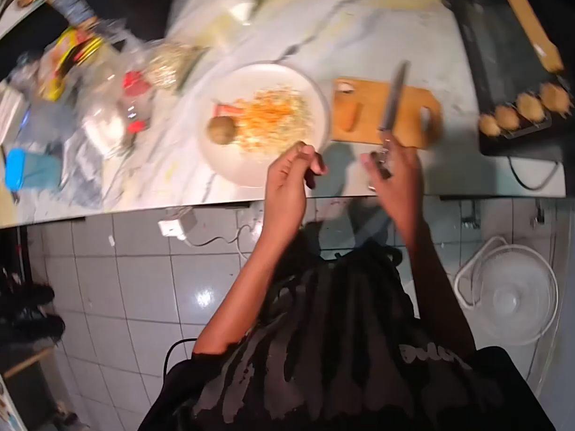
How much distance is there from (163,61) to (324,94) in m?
0.344

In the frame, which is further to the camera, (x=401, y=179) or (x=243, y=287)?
(x=401, y=179)

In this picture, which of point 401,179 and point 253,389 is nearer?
point 253,389

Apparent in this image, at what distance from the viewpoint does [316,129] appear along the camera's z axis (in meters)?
0.536

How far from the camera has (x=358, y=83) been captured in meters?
0.535

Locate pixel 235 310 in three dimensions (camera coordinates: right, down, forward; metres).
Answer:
(-0.070, 0.125, 0.366)

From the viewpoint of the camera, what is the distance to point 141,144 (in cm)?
58.2

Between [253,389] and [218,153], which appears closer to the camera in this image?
[253,389]

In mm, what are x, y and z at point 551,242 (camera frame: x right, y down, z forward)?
(1750, 146, 1315)

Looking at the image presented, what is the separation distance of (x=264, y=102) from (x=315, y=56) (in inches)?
6.36

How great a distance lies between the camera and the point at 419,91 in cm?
52.7

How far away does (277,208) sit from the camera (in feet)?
1.098

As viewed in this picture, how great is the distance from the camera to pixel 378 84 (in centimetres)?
53.5

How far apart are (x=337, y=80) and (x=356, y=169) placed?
0.191 m

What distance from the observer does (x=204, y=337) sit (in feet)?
1.254

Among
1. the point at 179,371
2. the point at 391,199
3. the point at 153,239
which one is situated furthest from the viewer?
the point at 153,239

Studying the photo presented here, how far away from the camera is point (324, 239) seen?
1.418 m

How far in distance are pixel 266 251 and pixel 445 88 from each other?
1.762 ft

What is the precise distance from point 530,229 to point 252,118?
1733 millimetres

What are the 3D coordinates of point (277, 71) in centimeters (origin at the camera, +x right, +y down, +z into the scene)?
(-2.5, -30.2, 55.5)

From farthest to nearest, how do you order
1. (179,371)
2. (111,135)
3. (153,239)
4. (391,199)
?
(153,239) → (111,135) → (391,199) → (179,371)

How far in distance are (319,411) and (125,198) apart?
598mm

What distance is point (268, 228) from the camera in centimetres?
34.4
